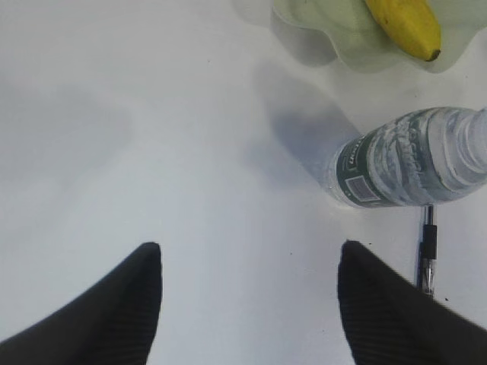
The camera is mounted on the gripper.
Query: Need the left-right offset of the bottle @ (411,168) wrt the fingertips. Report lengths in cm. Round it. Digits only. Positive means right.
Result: 9
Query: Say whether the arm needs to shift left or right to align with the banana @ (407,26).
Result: right
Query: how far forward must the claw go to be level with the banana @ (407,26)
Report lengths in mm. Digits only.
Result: 231
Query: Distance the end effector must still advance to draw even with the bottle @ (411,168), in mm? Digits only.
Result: 103
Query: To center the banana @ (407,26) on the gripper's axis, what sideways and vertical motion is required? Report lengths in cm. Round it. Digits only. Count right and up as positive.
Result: 13, 7
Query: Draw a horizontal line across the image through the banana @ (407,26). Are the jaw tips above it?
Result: no
